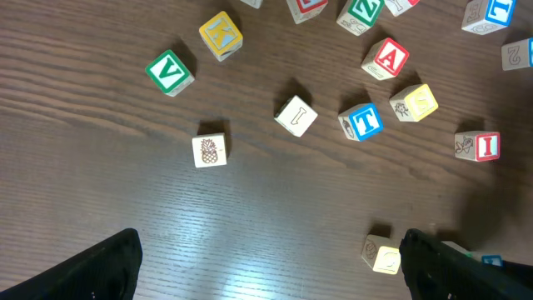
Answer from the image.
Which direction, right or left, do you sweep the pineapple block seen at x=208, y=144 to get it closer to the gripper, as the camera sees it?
right
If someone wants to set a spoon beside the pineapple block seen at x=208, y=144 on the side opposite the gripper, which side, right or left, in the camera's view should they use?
left
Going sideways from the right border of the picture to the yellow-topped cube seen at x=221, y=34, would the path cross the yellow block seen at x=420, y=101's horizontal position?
yes
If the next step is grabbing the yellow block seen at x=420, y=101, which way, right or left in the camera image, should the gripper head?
right
